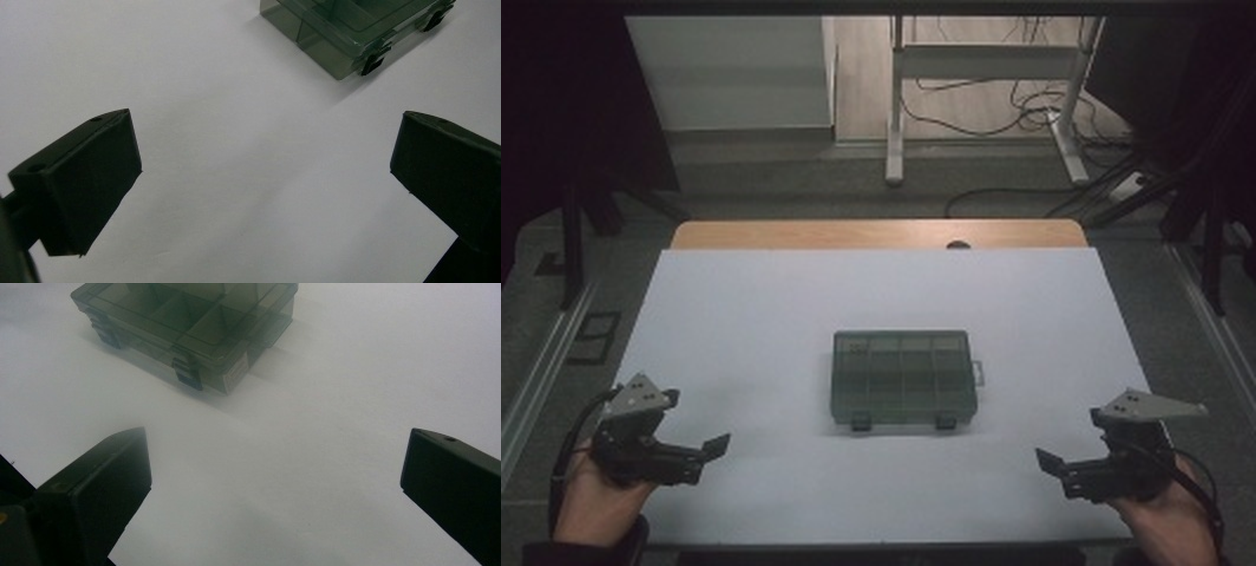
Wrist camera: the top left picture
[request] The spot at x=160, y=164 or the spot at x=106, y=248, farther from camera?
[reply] the spot at x=160, y=164
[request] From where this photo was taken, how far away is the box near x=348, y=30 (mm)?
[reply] 221 millimetres
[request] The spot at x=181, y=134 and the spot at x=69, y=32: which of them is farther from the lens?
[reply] the spot at x=69, y=32
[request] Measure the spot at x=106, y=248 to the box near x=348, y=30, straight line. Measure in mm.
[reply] 251 millimetres
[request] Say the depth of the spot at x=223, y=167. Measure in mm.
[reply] 201 millimetres
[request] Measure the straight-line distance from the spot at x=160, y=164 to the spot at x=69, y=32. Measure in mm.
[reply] 180 millimetres
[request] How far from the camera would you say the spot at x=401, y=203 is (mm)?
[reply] 200 millimetres
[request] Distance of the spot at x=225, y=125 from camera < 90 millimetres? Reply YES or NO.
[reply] NO
